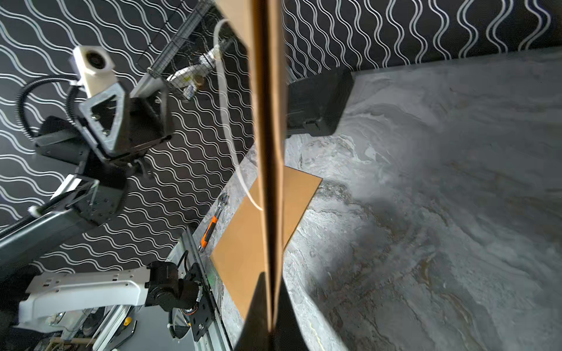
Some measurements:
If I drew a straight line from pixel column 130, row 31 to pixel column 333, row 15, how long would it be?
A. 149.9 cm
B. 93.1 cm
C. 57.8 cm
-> C.
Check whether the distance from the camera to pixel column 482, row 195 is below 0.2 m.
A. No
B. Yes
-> A.
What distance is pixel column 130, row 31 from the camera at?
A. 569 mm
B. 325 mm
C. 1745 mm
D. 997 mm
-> A.
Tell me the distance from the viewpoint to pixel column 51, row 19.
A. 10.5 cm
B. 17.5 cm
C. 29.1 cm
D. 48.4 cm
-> D.
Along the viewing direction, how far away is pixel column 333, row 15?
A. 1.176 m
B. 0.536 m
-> B.
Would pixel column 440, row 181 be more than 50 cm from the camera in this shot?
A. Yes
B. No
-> B.
